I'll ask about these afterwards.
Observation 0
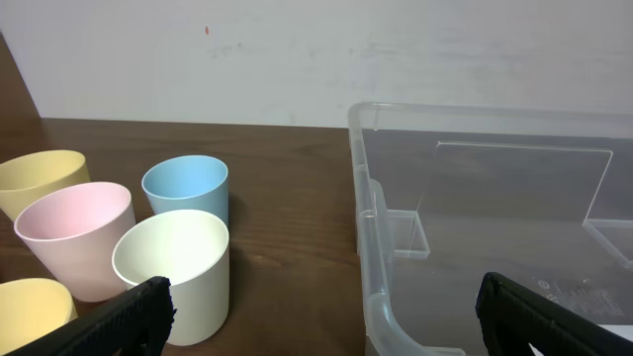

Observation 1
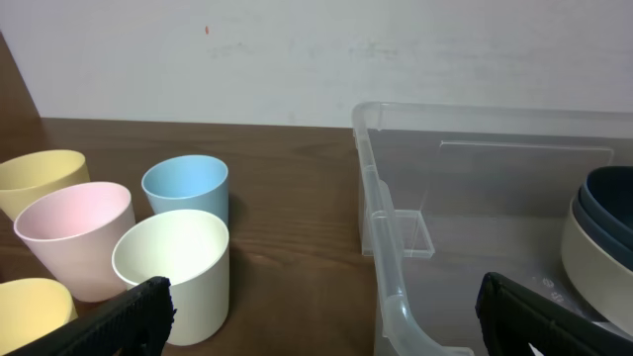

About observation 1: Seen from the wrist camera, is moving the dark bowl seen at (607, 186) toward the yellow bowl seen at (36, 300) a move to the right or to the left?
left

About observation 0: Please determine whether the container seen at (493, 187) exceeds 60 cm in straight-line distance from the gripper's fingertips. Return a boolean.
false

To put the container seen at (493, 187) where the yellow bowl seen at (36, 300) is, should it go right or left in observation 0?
left

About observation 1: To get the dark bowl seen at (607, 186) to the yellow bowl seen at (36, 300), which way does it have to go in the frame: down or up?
down

